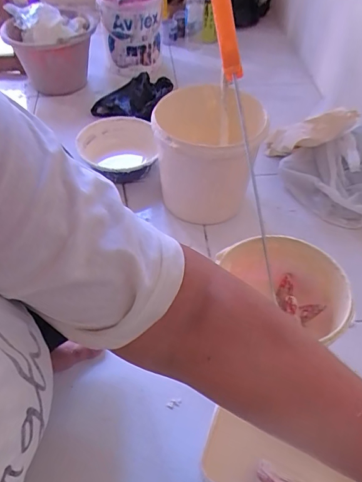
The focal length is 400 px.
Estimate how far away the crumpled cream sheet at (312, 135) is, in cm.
84.5
